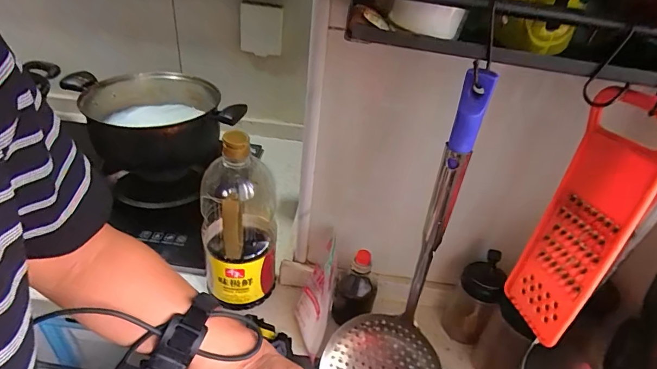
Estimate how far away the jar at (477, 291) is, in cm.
59.4
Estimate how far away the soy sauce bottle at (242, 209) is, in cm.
56.5
